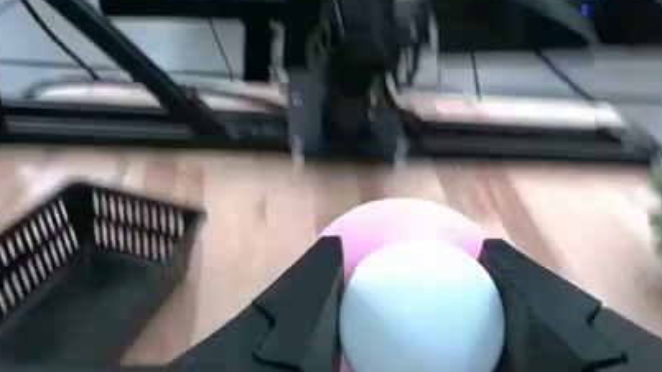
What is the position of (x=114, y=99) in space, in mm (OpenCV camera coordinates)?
(-239, -96, 604)

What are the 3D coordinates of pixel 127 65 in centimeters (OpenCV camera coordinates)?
(-18.9, -11.3, 50.5)

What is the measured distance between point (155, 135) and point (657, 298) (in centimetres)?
48.3

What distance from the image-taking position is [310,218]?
1.579 ft

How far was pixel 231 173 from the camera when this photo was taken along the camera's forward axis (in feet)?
1.743

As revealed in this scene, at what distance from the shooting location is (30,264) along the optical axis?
37.6 cm

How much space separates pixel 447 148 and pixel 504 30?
0.350 m

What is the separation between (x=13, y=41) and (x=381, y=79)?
2.805 meters

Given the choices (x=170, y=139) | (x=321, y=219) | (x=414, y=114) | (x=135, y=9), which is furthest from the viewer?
(x=135, y=9)

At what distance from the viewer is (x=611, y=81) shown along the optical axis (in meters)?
3.356

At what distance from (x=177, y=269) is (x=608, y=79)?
11.816ft

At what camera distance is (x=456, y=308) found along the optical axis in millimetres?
85

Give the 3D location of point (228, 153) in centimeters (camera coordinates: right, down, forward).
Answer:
(-10.6, -3.4, 56.0)

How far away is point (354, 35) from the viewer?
19.46 inches

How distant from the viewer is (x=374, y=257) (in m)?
0.092

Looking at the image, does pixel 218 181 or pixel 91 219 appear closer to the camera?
pixel 91 219

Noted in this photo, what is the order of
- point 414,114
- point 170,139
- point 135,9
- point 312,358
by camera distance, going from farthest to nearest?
point 135,9
point 414,114
point 170,139
point 312,358

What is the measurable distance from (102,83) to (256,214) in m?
0.303

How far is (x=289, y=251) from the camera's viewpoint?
0.442m

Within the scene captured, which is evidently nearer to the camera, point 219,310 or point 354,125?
point 219,310

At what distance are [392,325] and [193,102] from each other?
0.485m

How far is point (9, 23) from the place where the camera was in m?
2.941

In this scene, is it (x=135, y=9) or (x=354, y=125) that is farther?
(x=135, y=9)
